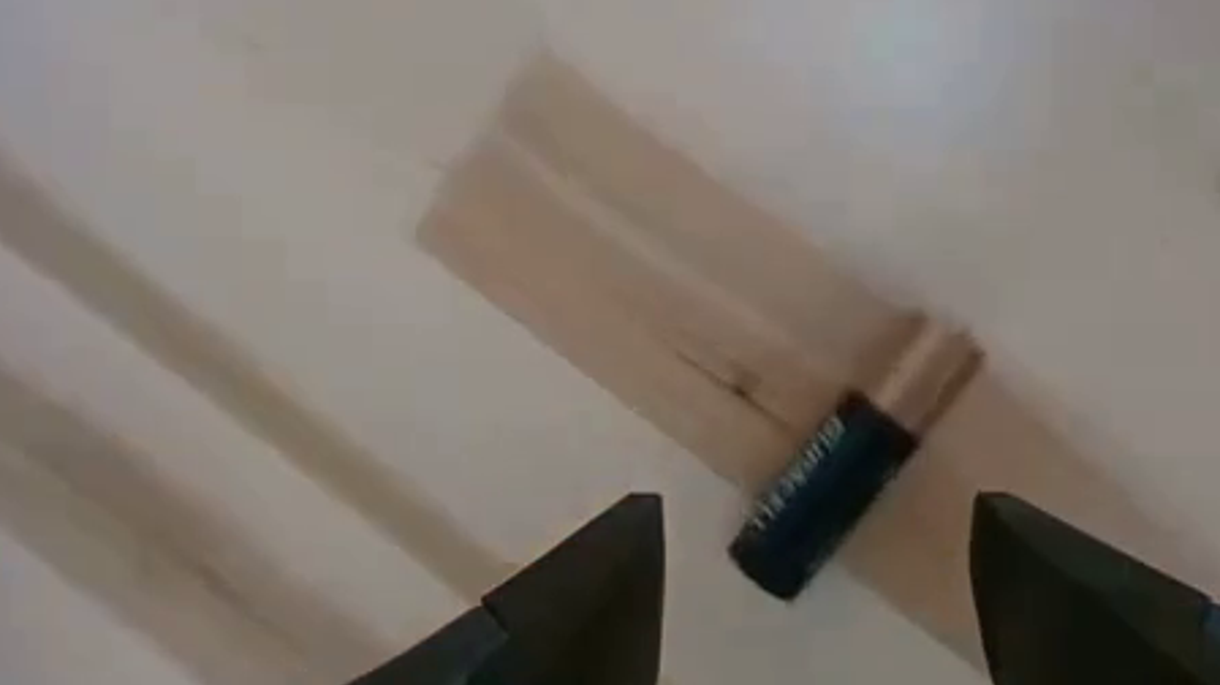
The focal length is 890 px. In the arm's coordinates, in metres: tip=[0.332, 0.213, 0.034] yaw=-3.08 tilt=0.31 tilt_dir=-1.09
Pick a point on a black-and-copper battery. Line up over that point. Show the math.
Black-and-copper battery: pixel (843, 466)
Spot straight below the gripper: (823, 494)
Gap right in the image ~ 0.002 m
Gap up in the image ~ 0.005 m
Image right, in the arm's axes = (cos(yaw), sin(yaw)) = (cos(-3.08), sin(-3.08)) = (-0.998, -0.062)
Image up, in the arm's axes = (-sin(yaw), cos(yaw)) = (0.062, -0.998)
Move = gap right * image right + gap up * image up = 0.002 * (-0.998, -0.062) + 0.005 * (0.062, -0.998) = (-0.002, -0.005) m
New position = tip + move = (0.332, 0.213) + (-0.002, -0.005) = (0.330, 0.208) m
Distance to move = sqrt((-0.002)**2 + (-0.005)**2) = 0.005 m
Lined up to begin with (within 0.02 m)? 0.005 < 0.02, so yes
